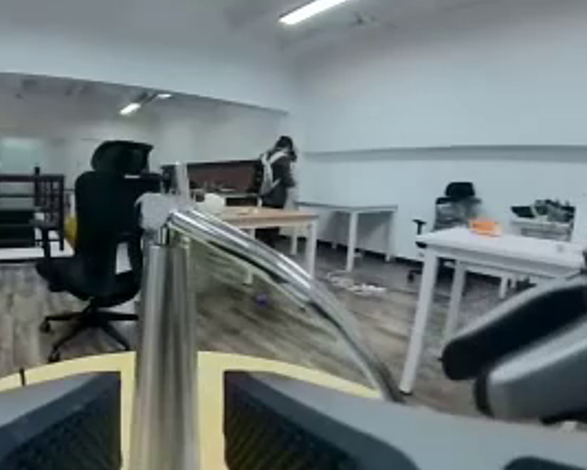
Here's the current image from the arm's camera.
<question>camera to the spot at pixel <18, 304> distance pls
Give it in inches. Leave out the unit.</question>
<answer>72</answer>
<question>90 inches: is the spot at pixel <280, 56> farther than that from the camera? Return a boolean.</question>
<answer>true</answer>
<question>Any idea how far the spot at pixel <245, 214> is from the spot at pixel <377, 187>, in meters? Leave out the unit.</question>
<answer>2.81</answer>
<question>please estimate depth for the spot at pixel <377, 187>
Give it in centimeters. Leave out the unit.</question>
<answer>461</answer>
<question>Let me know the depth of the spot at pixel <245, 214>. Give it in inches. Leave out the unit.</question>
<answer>88</answer>
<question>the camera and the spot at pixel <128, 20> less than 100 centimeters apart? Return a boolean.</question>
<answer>false</answer>
